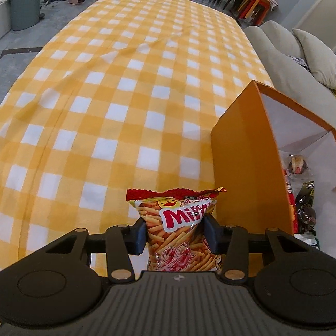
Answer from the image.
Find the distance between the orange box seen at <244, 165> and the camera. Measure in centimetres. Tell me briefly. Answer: 18.8 cm or so.
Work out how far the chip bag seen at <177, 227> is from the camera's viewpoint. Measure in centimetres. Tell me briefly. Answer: Somewhere near 12.1 cm.
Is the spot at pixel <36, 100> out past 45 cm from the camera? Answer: Nope
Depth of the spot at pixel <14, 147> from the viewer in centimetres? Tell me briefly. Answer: The spot at pixel <14, 147> sits about 18.7 cm away.
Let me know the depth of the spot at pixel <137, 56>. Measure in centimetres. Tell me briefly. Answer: The depth is 32.0 cm.
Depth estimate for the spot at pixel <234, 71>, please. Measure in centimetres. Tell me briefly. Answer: That's 40.0 cm.
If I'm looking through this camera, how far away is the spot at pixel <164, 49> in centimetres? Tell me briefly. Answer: 35.7 cm or so.
